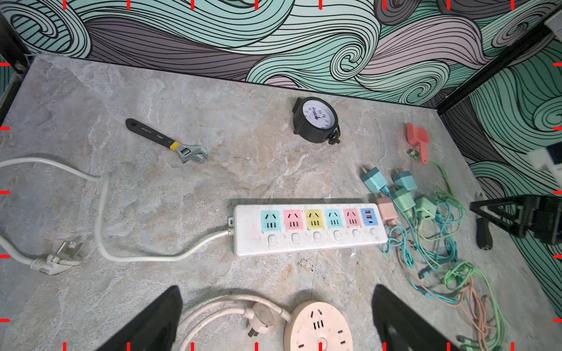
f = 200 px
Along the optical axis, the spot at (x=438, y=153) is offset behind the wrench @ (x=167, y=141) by 0.251 m.
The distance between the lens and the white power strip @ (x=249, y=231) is 0.322 m.
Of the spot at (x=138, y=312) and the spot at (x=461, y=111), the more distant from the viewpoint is the spot at (x=461, y=111).
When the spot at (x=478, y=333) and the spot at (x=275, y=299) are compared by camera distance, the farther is the spot at (x=478, y=333).
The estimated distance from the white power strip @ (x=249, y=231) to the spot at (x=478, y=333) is 0.506 m.
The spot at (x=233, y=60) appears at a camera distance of 0.485 m.
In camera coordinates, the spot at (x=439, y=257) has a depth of 0.445 m.
